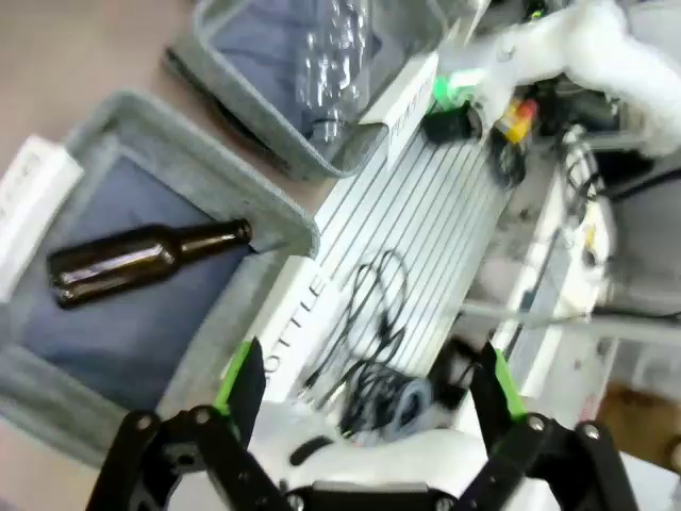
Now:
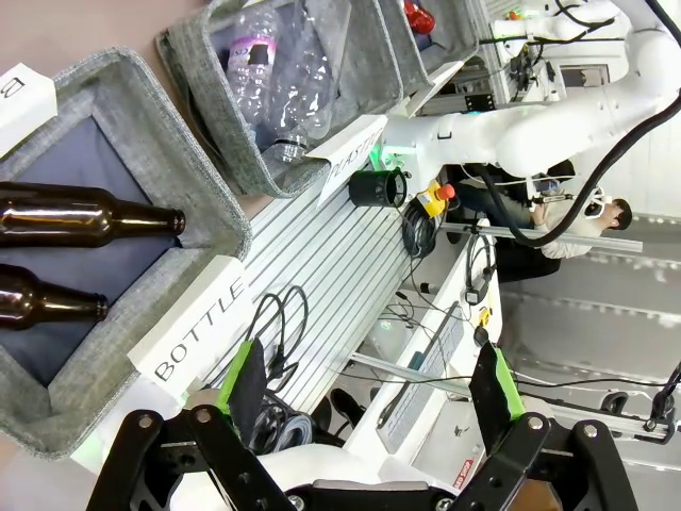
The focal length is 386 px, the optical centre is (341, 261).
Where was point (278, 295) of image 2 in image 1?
[372, 263]
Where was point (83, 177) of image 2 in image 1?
[135, 215]
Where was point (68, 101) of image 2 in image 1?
[93, 151]
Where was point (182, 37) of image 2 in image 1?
[184, 49]
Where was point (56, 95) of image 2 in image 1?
[75, 154]
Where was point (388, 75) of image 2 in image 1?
[425, 9]
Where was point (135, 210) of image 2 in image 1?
[197, 232]
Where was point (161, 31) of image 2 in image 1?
[163, 49]
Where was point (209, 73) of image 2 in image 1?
[223, 77]
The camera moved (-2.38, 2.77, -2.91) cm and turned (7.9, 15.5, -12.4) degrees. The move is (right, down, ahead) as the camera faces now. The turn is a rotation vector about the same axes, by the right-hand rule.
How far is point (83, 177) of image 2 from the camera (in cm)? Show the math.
Same point in image 1: (135, 215)
Lens distortion: too large to triangulate
Depth ~ 30.3 cm
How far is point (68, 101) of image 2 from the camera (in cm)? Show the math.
Same point in image 1: (93, 151)
Lens distortion: too large to triangulate
Depth ~ 26.2 cm
